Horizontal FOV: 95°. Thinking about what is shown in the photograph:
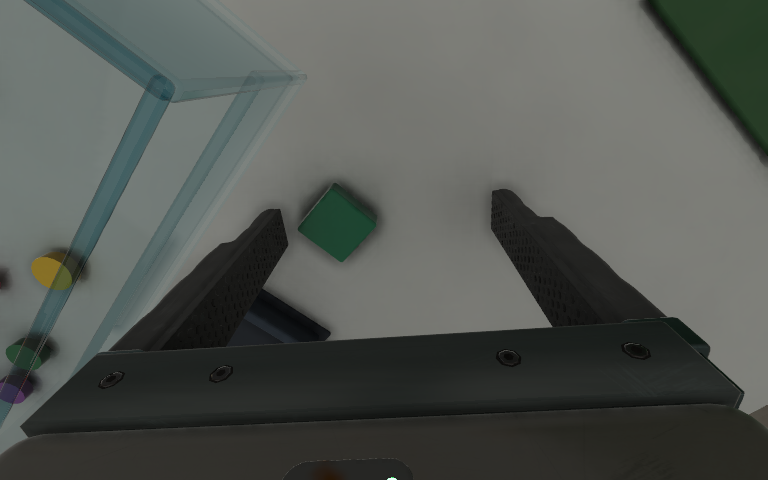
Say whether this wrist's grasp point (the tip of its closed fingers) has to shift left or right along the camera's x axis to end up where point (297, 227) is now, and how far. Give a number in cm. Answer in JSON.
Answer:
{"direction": "left", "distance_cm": 5.8}

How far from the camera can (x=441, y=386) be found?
0.214 ft

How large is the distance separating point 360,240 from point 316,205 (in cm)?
3.4

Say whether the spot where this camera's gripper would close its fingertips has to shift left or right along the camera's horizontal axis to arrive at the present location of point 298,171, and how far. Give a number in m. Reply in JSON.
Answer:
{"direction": "left", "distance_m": 0.054}

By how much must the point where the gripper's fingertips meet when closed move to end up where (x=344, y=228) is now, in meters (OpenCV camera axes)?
(-0.025, 0.005, 0.009)

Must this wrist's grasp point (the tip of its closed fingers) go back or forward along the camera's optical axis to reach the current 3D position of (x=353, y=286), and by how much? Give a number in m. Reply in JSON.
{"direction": "forward", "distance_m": 0.046}

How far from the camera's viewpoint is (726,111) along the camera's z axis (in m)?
0.20

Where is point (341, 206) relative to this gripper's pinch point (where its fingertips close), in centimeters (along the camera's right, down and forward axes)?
(-2.6, -0.7, 0.3)

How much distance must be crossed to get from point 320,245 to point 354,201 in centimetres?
3.5

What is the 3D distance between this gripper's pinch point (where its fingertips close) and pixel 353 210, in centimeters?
2.0

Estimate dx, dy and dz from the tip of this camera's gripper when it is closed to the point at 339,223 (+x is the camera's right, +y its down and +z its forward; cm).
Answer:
(-2.8, 0.2, 0.8)

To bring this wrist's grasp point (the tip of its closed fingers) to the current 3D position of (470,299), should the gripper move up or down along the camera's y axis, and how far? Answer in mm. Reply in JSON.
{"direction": "down", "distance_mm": 55}

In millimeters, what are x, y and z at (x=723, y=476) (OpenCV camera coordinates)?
(44, 31, 47)

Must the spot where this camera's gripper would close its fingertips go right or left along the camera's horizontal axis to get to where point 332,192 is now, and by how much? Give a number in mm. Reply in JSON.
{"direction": "left", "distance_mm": 31}

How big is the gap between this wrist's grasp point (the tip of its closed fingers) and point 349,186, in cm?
3.4

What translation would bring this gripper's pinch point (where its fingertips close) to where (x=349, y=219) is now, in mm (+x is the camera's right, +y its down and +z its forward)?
(-22, 0, 7)

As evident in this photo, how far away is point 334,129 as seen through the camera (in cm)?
20.8

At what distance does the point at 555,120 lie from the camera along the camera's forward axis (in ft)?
0.66

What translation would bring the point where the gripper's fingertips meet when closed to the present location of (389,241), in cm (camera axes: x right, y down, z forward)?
(0.2, 1.3, 3.0)

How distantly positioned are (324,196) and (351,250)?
0.125ft
